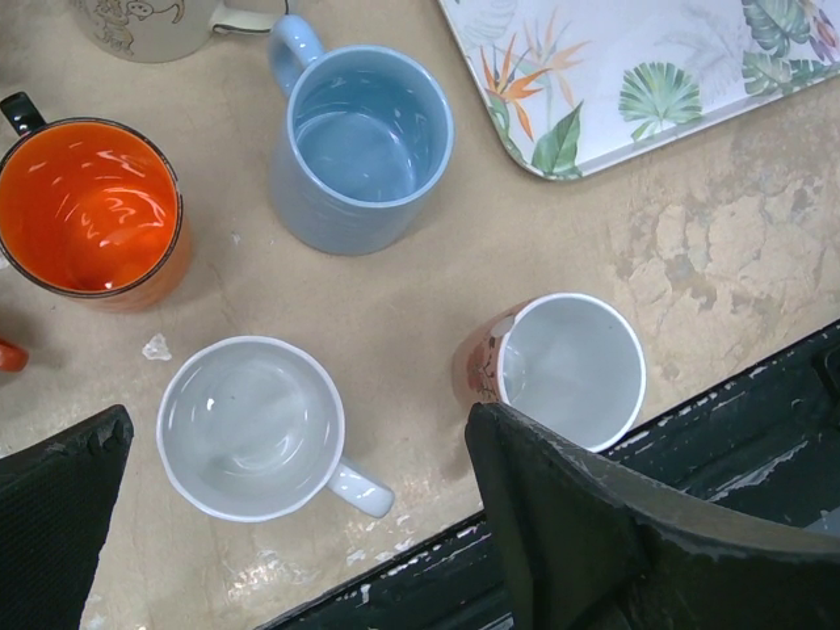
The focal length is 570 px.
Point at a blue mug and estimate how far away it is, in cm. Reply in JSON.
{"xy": [368, 130], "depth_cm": 37.6}
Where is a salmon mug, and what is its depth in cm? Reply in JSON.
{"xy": [87, 210], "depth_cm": 33.5}
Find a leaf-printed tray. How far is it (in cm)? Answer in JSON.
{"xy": [604, 75], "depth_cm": 41.4}
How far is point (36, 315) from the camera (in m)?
0.336
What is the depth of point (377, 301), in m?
0.372
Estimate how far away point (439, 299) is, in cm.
37.9
